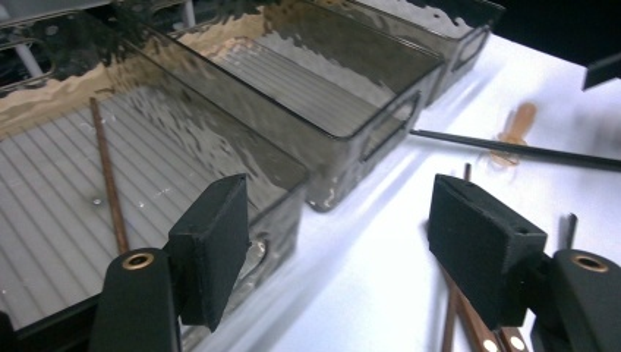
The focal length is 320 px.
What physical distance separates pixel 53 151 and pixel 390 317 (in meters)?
0.283

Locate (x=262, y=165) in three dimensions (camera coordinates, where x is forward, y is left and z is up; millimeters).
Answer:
(193, 29, 7)

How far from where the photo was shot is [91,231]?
8.34 inches

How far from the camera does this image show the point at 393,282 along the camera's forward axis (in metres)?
0.213

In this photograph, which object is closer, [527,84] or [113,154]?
[113,154]

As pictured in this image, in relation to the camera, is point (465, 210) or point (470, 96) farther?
point (470, 96)

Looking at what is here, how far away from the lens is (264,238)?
16.1cm

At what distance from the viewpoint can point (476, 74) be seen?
0.411m

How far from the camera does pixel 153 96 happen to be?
25.2 cm

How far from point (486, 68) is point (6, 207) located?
0.518m

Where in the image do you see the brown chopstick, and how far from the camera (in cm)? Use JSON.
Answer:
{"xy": [109, 176], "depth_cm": 24.0}

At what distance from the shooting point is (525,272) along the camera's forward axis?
6.8cm

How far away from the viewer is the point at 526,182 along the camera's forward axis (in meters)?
0.290

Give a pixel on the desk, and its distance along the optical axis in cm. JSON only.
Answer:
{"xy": [352, 279], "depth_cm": 21.1}

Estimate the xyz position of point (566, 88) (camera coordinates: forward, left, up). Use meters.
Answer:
(0.411, -0.333, 0.114)

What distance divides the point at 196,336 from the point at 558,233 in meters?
0.277

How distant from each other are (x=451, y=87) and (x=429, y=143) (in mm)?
120

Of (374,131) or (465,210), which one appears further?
(374,131)

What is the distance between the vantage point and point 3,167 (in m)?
0.238
